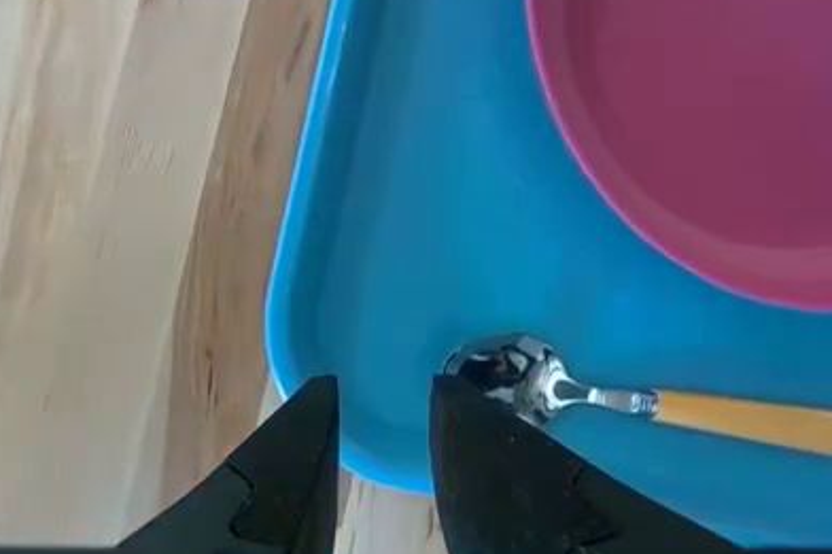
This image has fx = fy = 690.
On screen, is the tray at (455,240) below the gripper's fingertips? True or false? False.
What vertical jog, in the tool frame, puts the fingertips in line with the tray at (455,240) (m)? Down 0.025 meters.
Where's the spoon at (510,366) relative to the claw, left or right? Right.
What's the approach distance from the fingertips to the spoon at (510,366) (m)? 0.153 meters.
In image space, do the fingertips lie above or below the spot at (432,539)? Above.
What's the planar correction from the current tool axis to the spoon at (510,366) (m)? Right 0.062 meters, then down 0.067 meters.
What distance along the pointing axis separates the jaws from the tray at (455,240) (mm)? 186 millimeters.
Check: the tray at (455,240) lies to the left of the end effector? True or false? False.
